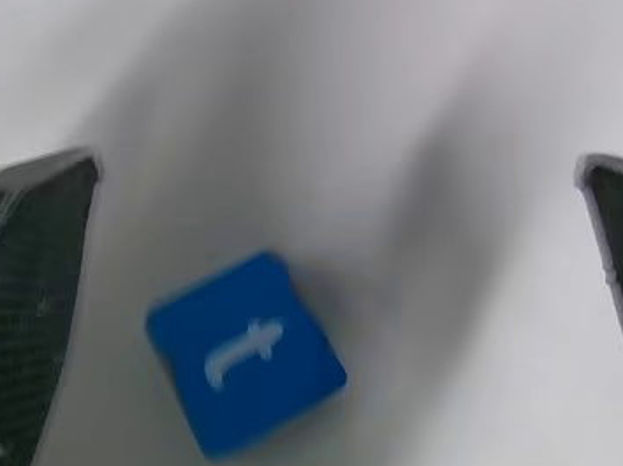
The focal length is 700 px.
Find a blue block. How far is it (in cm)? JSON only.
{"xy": [250, 361], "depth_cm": 12.8}
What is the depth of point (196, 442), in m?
0.137
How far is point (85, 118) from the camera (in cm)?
16.3
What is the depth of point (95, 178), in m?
0.102
